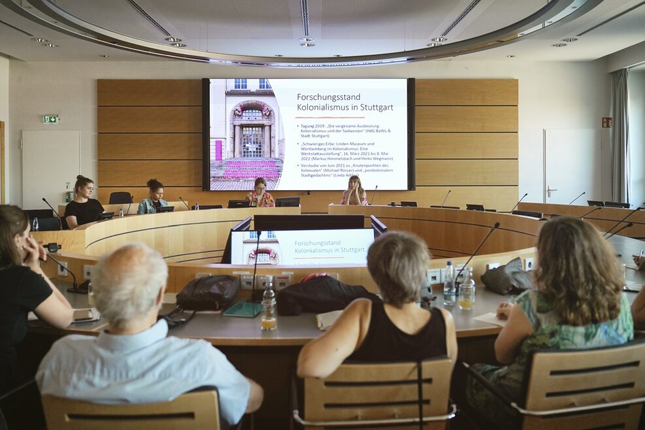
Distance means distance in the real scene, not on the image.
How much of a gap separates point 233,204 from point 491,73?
5.18 m

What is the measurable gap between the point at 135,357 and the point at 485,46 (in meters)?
6.41

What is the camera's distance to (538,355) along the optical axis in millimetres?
1443

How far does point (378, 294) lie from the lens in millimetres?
2574

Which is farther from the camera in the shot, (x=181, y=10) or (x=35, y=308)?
(x=181, y=10)

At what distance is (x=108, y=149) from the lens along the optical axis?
8414 millimetres

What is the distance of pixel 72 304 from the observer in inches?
98.7

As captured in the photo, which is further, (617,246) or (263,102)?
(263,102)

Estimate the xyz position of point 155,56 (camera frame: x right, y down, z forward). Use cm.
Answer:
(-256, -243, 732)

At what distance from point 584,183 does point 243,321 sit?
8.43m

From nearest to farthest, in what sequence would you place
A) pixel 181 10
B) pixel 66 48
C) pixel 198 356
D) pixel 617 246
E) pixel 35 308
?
pixel 198 356 → pixel 35 308 → pixel 617 246 → pixel 181 10 → pixel 66 48

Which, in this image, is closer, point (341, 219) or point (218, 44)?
point (341, 219)

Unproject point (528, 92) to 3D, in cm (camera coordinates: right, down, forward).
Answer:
(368, -219, 856)

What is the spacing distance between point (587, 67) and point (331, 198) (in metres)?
5.16

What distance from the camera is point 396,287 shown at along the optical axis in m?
1.54

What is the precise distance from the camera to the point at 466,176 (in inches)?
336

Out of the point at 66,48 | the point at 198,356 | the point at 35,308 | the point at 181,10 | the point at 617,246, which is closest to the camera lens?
the point at 198,356

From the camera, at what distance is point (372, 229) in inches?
136

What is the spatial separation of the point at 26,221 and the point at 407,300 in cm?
166

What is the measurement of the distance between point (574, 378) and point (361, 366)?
68 cm

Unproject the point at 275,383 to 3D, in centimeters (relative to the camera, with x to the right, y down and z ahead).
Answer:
(-23, 84, 238)

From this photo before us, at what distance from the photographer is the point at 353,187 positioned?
7242 mm

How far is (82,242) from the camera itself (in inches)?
151
